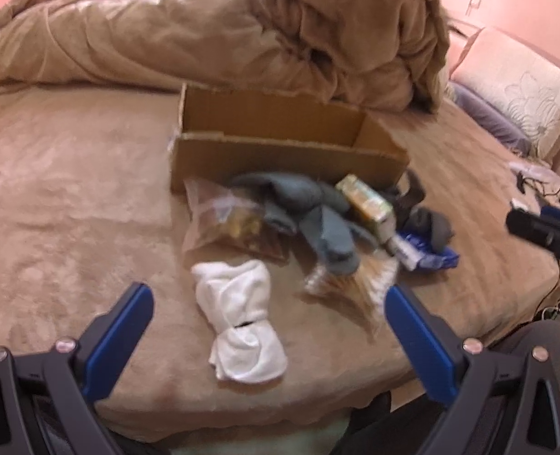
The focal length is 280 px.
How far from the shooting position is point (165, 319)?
0.605 ft

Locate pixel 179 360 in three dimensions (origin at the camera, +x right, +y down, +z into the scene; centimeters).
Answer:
(-6.9, 9.6, 17.3)

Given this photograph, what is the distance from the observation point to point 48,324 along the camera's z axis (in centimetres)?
14.7

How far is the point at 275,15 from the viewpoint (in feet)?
1.351

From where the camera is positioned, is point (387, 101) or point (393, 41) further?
point (387, 101)

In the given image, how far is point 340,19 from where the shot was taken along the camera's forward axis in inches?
14.61

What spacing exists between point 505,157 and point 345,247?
2.851 feet

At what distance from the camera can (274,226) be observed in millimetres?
215

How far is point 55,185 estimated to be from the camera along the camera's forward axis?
0.220 metres

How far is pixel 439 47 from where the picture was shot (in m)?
0.454

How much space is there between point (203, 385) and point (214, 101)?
0.967ft

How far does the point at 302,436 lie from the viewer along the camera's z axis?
20.32 inches

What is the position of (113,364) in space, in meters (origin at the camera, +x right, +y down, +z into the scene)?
(-0.055, 0.047, 0.074)

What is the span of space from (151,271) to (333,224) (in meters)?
0.150

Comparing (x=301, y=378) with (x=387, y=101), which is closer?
(x=301, y=378)

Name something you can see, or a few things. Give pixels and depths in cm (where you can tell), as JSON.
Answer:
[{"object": "yellow-green carton", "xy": [365, 201], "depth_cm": 25.4}, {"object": "blue-white packet", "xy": [424, 254], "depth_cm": 24.5}, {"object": "open cardboard box", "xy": [287, 141]}, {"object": "heaped tan duvet", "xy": [247, 19], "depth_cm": 37.8}]

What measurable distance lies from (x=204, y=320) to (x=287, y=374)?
0.074 m

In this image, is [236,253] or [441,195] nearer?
[236,253]
